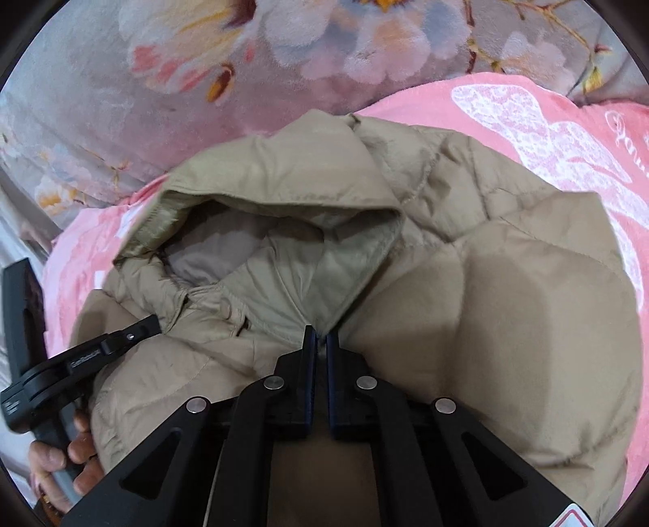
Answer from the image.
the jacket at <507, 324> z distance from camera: 2.7 inches
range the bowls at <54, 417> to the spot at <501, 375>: Not visible
